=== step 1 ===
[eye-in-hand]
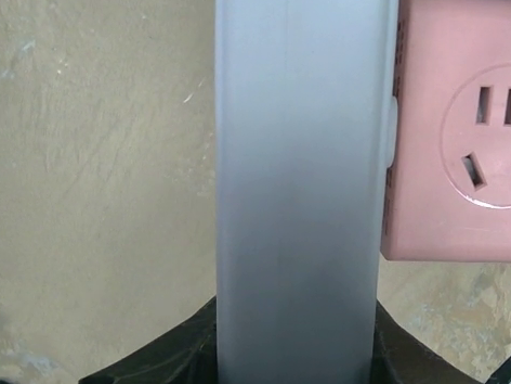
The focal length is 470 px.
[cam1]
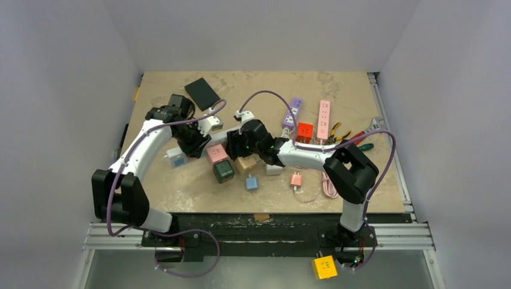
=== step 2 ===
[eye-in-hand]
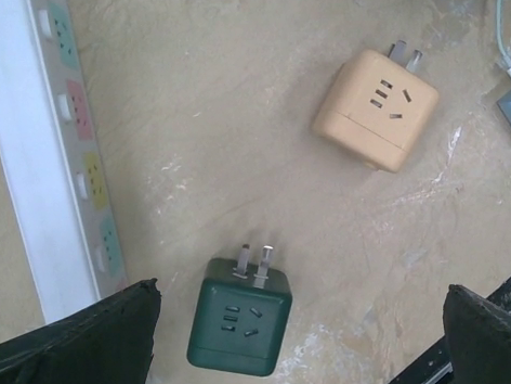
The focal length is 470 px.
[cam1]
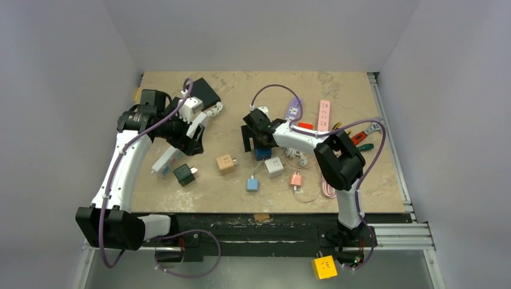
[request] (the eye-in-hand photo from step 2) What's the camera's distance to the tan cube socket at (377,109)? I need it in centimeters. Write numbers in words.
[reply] twenty-seven centimetres
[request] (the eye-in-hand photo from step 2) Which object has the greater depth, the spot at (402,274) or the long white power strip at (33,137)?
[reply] the spot at (402,274)
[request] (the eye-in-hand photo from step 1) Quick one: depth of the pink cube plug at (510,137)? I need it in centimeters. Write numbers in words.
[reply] nine centimetres
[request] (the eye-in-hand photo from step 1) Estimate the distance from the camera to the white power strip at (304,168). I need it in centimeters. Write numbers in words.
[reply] eight centimetres
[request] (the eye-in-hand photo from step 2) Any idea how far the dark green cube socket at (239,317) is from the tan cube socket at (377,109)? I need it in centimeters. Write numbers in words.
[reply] fifteen centimetres
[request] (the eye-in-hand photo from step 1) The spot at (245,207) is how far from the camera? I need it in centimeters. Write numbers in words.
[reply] eight centimetres
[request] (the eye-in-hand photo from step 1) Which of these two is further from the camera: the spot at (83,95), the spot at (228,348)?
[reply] the spot at (83,95)
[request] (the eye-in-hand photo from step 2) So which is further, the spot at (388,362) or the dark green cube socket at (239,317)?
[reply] the spot at (388,362)
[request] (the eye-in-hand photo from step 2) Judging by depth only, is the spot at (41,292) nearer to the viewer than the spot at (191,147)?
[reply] yes
